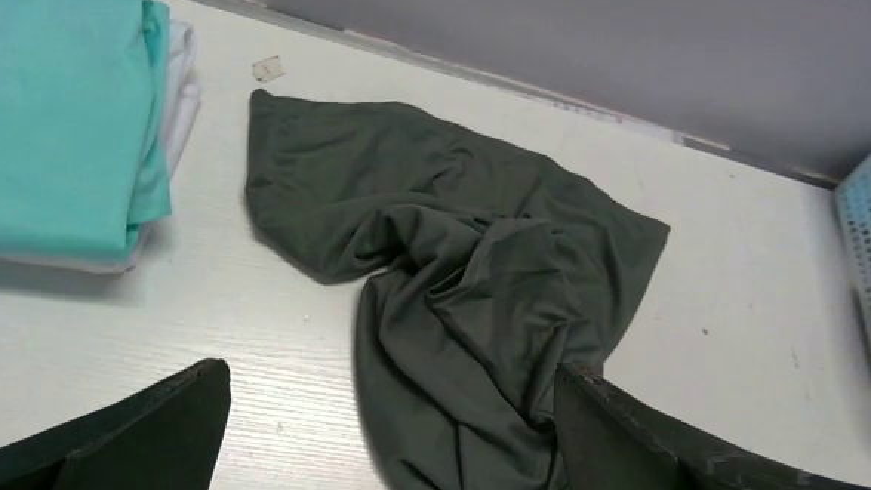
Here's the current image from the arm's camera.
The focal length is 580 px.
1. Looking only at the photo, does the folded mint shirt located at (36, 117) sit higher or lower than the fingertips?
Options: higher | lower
higher
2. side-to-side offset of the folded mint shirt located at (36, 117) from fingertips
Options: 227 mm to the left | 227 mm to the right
227 mm to the left
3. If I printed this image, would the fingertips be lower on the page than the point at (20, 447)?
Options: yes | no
no
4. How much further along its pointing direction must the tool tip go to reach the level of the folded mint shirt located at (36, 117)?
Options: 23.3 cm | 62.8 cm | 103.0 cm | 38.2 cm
23.3 cm
